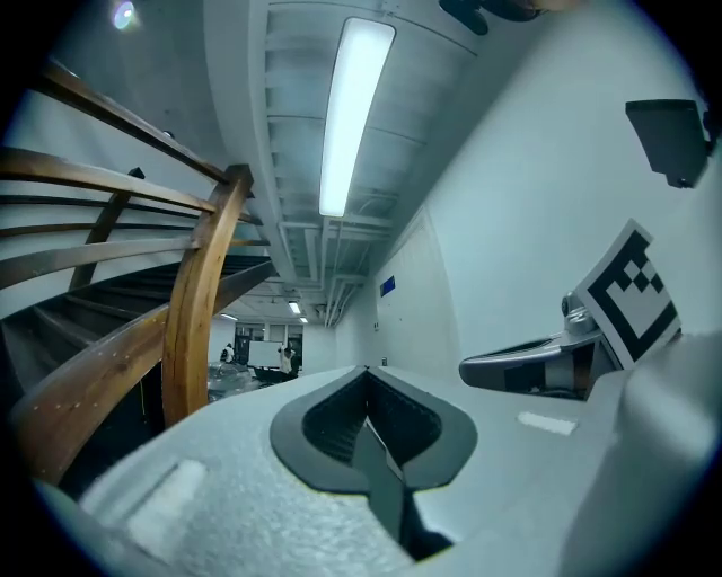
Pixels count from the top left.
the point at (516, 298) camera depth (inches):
18.3
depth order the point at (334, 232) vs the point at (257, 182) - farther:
point at (334, 232)
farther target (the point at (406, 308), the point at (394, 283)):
point at (394, 283)
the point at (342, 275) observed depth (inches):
90.2
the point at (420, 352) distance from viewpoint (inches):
39.0
